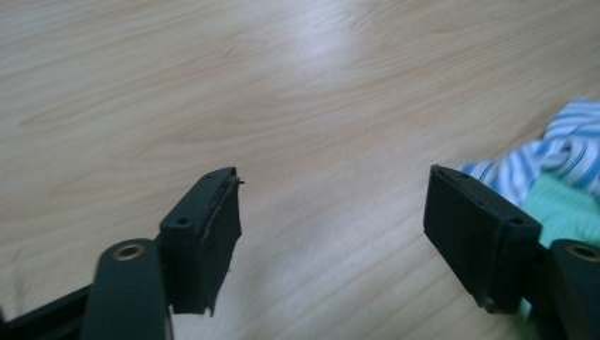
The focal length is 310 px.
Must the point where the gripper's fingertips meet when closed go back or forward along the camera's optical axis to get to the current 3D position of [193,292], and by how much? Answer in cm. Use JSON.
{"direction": "back", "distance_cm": 4.2}

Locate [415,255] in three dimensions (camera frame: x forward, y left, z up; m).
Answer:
(0.141, -0.054, -0.040)

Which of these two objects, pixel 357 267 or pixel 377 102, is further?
pixel 377 102

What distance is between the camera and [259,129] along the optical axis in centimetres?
17.6

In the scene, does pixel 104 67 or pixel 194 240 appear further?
pixel 104 67

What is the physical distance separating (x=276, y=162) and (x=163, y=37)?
132 mm

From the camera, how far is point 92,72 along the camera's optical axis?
0.196 metres

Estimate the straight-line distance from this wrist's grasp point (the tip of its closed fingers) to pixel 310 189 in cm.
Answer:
4.5

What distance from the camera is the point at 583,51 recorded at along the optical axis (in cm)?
21.7

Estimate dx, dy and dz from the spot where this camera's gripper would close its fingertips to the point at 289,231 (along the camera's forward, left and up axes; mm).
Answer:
(33, 15, -23)

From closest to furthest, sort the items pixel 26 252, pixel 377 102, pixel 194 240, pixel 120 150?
pixel 194 240 < pixel 26 252 < pixel 120 150 < pixel 377 102

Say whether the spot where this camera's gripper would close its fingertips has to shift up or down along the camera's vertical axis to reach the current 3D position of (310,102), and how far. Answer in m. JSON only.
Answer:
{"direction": "up", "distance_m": 0.047}

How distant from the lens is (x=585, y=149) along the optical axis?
153mm

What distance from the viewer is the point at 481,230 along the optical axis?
74 millimetres

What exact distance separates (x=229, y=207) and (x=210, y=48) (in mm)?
158

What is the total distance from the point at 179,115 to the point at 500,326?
19.0 cm

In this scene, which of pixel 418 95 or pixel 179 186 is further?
pixel 418 95

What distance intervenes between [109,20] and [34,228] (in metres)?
0.160

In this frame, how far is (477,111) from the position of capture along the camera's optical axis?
187 millimetres

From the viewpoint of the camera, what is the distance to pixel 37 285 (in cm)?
13.1

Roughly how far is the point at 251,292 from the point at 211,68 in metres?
0.142

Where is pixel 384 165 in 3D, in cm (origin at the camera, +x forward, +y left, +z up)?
(16.6, -4.6, 0.2)

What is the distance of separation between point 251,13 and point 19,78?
15.8 centimetres

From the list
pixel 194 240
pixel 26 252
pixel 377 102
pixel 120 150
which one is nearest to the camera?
pixel 194 240

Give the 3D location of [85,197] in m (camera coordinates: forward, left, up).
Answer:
(0.152, 0.106, -0.014)

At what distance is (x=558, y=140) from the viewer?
0.531 feet

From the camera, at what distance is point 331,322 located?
12.6 centimetres
